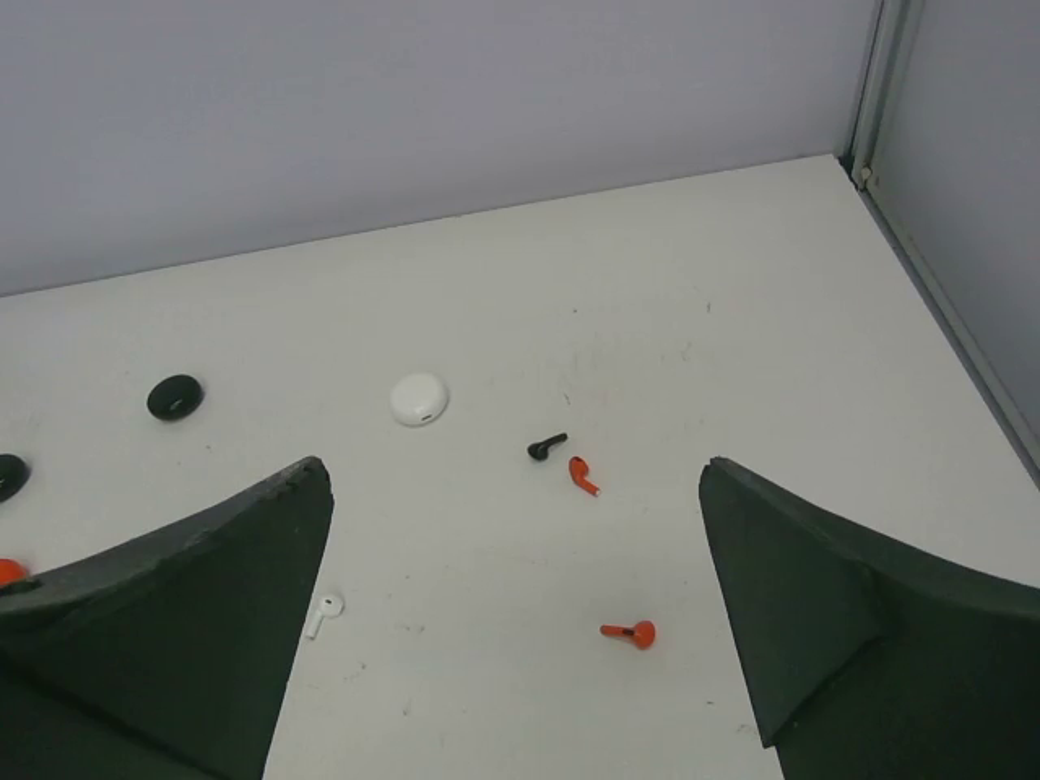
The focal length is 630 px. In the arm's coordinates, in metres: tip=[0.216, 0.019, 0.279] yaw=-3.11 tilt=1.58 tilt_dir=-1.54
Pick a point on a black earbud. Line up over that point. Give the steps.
Black earbud: at (540, 450)
Spot straight below the gripper: (614, 733)
Error right in the picture ≈ -0.039 m
Error up in the picture ≈ 0.190 m
Picture right, in the arm's axes = (cos(yaw), sin(yaw)) = (cos(-3.11), sin(-3.11)) = (-1.000, -0.032)
Picture up, in the arm's axes = (-sin(yaw), cos(yaw)) = (0.032, -1.000)
Move = error right × picture right + error up × picture up = -0.039 × (-1.000, -0.032) + 0.190 × (0.032, -1.000) = (0.045, -0.189) m
Goal = tip + move = (0.216, 0.019) + (0.045, -0.189) = (0.261, -0.170) m
Distance to move = √(0.045² + (-0.189)²) = 0.194 m
Lined up before the move (within 0.02 m)? 0.194 ≥ 0.02, so no
